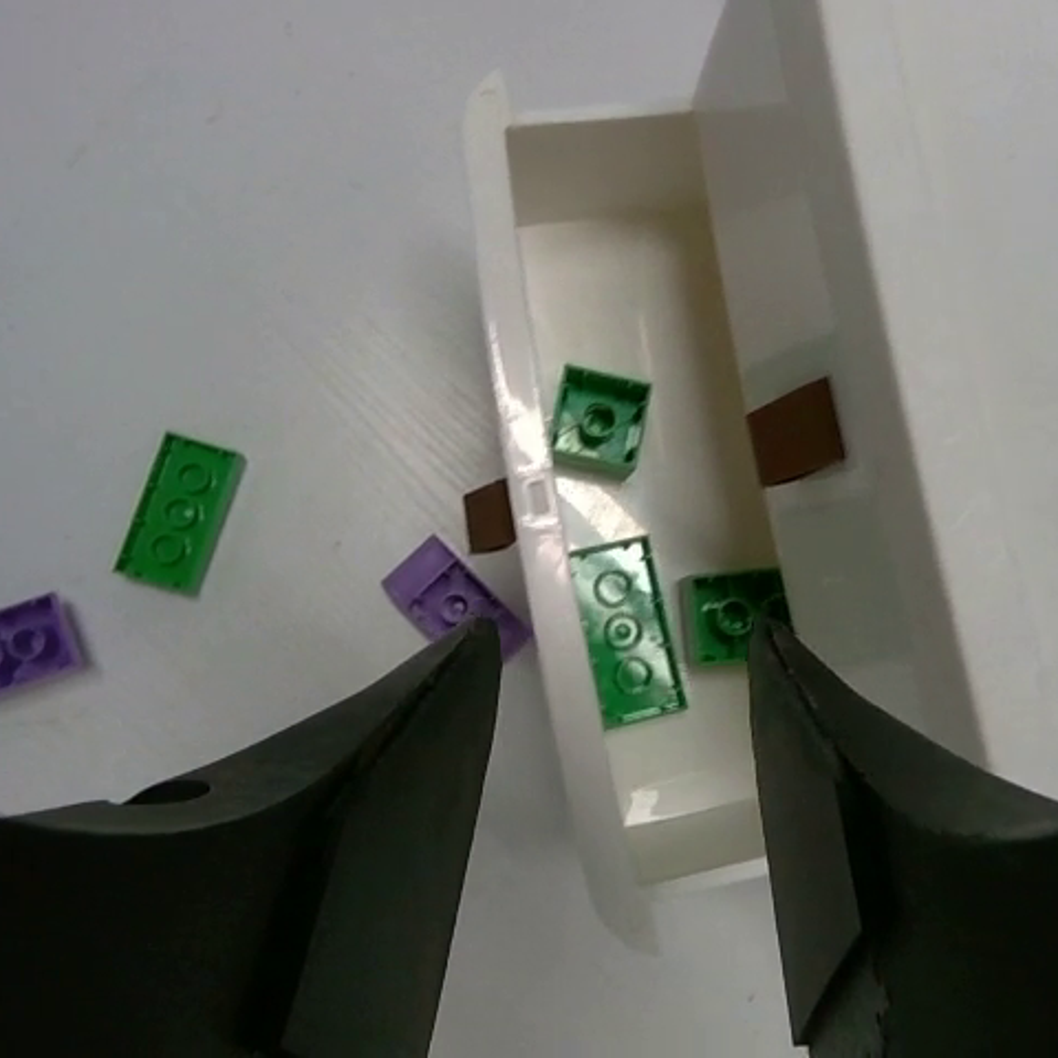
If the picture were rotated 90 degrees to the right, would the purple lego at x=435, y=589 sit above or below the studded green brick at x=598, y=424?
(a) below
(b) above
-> b
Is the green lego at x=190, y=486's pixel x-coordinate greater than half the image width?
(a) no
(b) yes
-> a
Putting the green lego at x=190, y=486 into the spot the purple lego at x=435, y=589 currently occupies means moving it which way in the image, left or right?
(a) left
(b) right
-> b
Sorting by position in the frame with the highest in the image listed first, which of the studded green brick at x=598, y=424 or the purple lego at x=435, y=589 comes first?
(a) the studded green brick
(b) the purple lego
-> a
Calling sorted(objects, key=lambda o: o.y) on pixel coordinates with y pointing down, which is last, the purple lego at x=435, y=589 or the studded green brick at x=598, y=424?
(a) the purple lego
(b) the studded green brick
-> a
